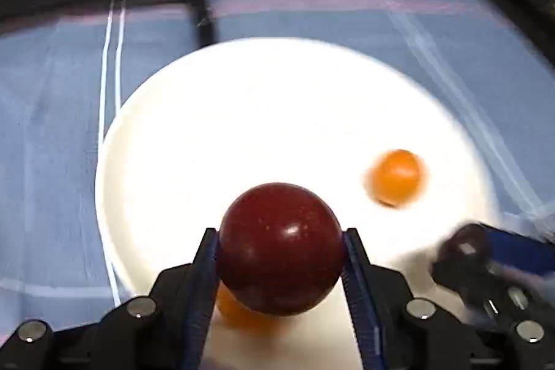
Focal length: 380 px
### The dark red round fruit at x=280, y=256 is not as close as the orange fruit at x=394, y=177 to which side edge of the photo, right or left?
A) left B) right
B

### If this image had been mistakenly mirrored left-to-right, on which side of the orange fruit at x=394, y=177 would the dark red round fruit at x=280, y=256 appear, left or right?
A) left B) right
B

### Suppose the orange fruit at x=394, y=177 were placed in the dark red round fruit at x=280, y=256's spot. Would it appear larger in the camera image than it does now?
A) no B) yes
B

